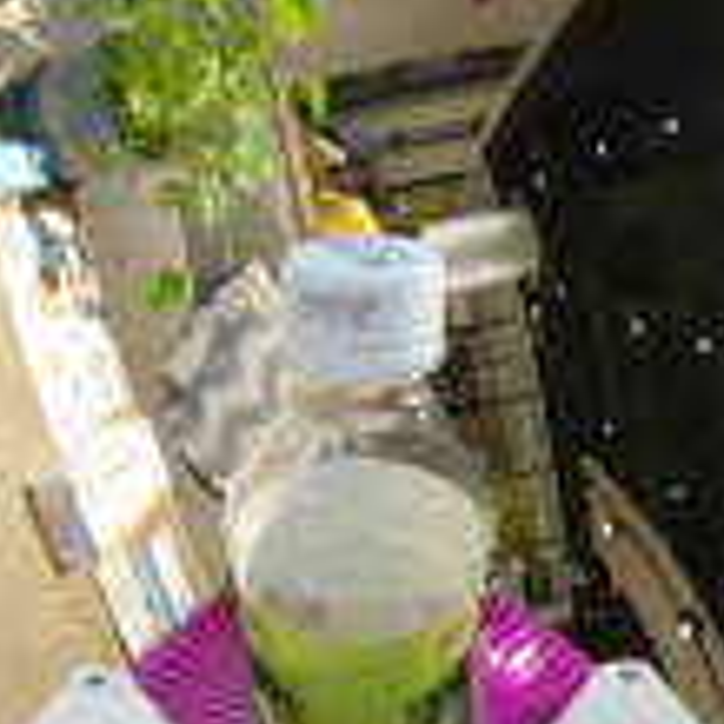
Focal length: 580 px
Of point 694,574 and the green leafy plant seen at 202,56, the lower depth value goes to the green leafy plant seen at 202,56.
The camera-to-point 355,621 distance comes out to 8.9 cm.
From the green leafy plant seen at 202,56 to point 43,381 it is 30.9 cm.
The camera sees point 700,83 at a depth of 253.3 cm.
